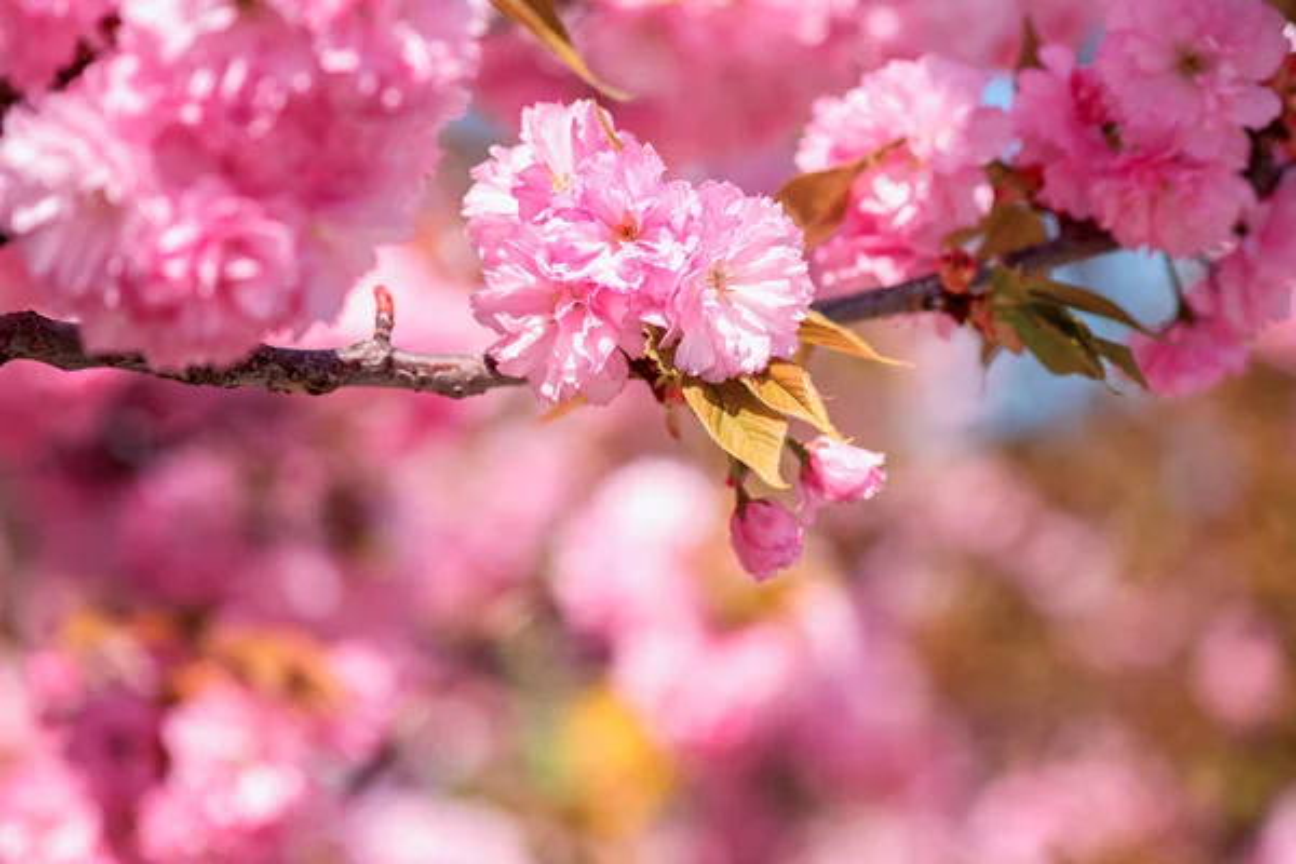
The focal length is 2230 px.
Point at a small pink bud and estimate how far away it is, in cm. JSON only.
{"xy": [839, 474], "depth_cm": 58.4}
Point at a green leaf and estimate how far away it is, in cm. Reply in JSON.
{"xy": [826, 195], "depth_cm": 64.7}
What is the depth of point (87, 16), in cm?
57.2
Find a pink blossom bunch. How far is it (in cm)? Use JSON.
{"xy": [625, 260], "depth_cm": 55.1}
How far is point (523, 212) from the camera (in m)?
0.561
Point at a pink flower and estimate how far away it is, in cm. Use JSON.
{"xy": [910, 171], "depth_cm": 65.1}
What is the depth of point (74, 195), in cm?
53.7
